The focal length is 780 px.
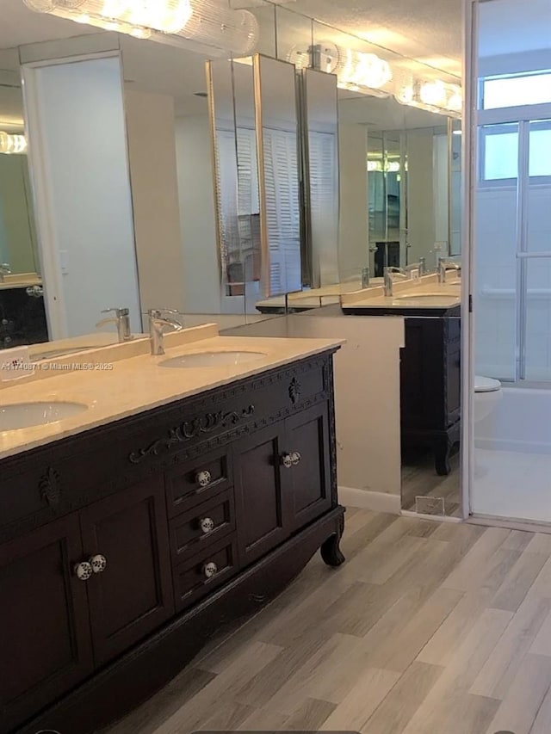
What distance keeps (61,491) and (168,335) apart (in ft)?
3.84

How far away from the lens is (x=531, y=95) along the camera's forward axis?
12.1ft

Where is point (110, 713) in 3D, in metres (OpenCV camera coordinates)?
(-0.40, 0.84, 1.89)

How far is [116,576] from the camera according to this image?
1.88 meters

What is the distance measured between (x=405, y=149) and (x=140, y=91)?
117cm

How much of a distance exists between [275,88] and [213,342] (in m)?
1.08

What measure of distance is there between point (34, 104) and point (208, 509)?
1261 millimetres

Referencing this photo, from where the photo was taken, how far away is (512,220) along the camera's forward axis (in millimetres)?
4262

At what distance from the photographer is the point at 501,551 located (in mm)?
2975

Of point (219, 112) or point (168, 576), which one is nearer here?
point (168, 576)

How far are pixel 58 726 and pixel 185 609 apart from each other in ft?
1.58

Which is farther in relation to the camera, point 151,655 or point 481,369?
point 481,369

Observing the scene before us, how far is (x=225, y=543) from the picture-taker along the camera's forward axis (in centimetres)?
227

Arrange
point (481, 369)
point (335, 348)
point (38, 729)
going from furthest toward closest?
point (481, 369), point (335, 348), point (38, 729)

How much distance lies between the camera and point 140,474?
1.92 metres

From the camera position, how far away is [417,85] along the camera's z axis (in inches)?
124

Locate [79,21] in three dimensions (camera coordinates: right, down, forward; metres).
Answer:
(-0.59, -1.05, 2.36)

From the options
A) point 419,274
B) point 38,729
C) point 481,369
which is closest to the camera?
point 38,729

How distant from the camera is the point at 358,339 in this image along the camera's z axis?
3377 mm

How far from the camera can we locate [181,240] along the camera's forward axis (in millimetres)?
2936

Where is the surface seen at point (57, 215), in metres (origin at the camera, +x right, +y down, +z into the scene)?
(-0.65, -0.45, 2.31)

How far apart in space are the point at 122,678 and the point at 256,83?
7.29 feet

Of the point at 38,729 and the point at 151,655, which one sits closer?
the point at 38,729
